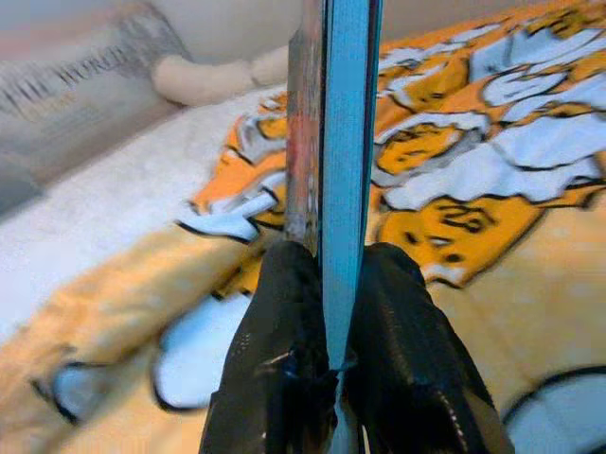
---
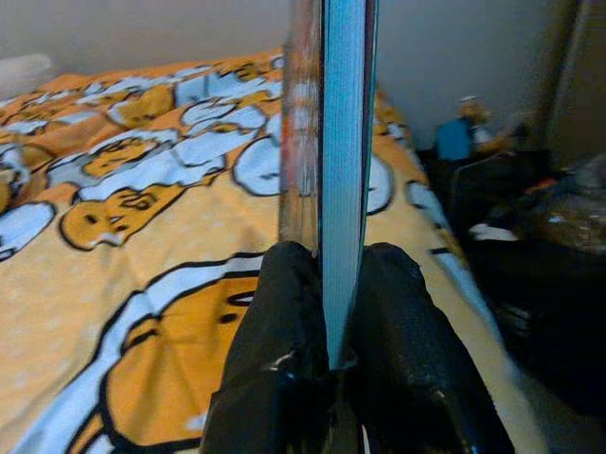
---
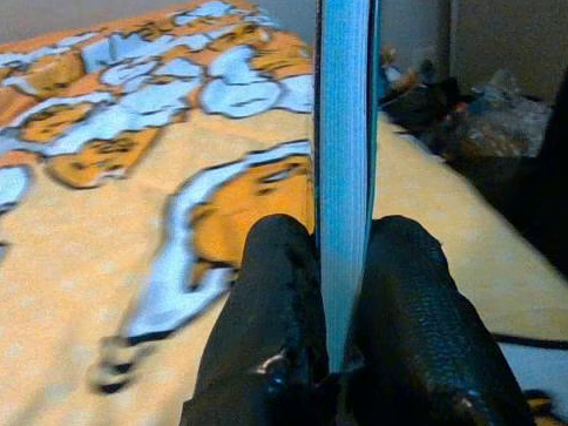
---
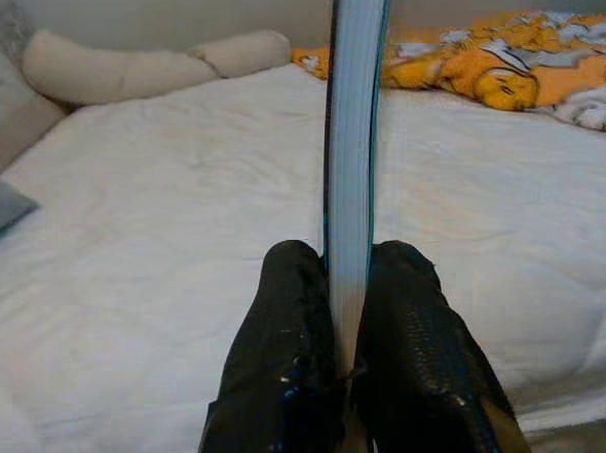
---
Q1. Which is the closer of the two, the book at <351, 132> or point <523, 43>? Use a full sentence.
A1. Of the book at <351, 132> and point <523, 43>, the shallower in depth is the book at <351, 132>.

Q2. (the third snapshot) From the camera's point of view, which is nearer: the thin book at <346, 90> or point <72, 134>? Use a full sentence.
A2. Comparing the thin book at <346, 90> with point <72, 134>, the nearer to the camera is the thin book at <346, 90>.

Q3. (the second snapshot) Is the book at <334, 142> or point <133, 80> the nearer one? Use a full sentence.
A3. Between the book at <334, 142> and point <133, 80>, the one that comes first in depth is the book at <334, 142>.

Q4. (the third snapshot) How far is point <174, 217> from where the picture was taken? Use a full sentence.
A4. Point <174, 217> is at a depth of 0.390 meters.

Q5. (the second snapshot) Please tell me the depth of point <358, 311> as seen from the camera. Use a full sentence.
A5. The range from the camera to point <358, 311> is 0.073 meters.

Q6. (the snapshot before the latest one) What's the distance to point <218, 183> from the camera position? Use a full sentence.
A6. From where the picture was taken, point <218, 183> is about 0.417 meters away.

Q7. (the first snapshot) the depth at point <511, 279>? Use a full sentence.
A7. The picture puts point <511, 279> at a depth of 0.251 meters.

